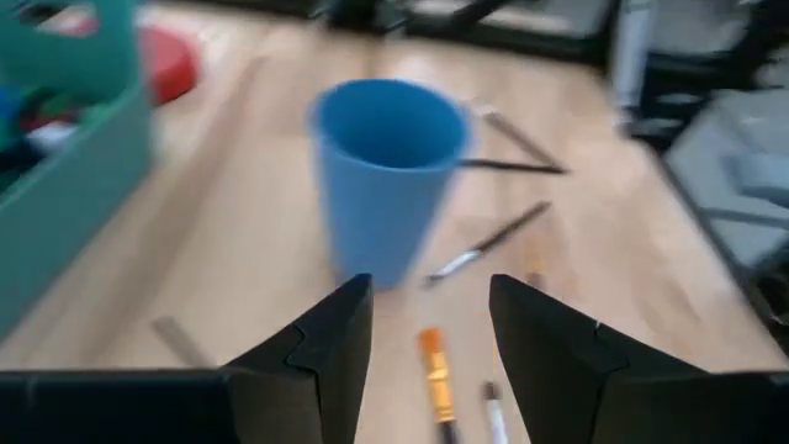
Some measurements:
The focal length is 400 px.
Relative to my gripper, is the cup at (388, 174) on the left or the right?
Left.

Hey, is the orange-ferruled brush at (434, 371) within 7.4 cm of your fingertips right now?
Nope.

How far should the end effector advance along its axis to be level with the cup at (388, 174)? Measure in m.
0.084 m.

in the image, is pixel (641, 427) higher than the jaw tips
Nope.

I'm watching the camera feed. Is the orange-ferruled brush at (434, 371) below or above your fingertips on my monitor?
Below.

